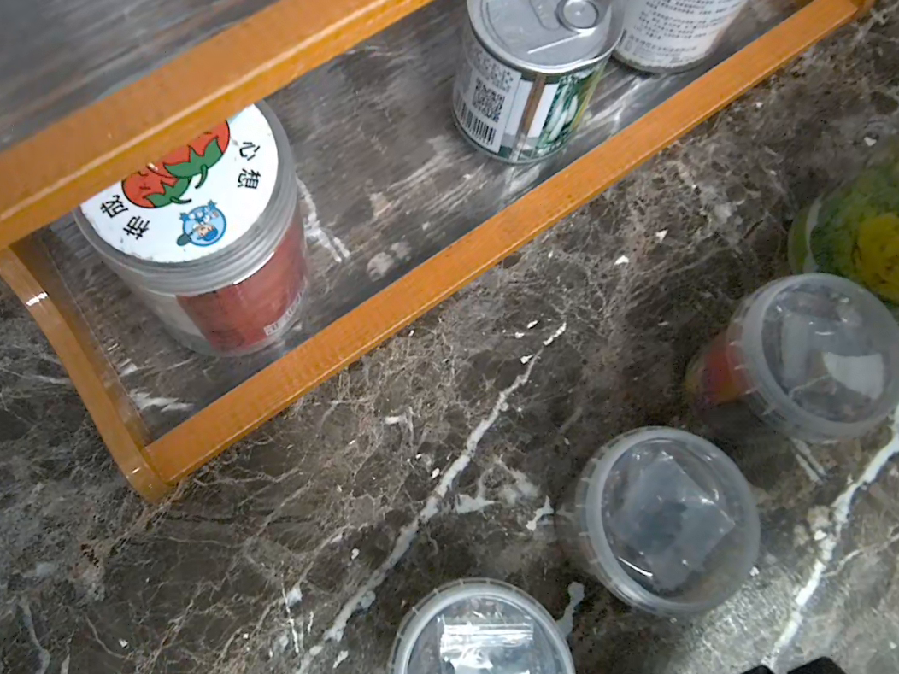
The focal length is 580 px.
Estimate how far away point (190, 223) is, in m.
0.21
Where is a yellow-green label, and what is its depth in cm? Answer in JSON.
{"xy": [887, 242], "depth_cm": 26.7}
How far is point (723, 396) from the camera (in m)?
0.27
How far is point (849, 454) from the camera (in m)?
0.30
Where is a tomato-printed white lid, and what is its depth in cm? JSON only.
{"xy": [196, 247], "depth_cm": 20.4}
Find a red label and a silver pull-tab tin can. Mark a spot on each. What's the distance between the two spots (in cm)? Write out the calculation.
Red label: pixel (723, 372), depth ≈ 26.1 cm
Silver pull-tab tin can: pixel (537, 49), depth ≈ 26.3 cm
Gap across the image ≈ 16.2 cm
Depth gap = 26.3 − 26.1 = 0.2 cm
Total distance = √(gap across the image² + depth gap²) = √(16.2² + 0.2²) = 16.2 cm
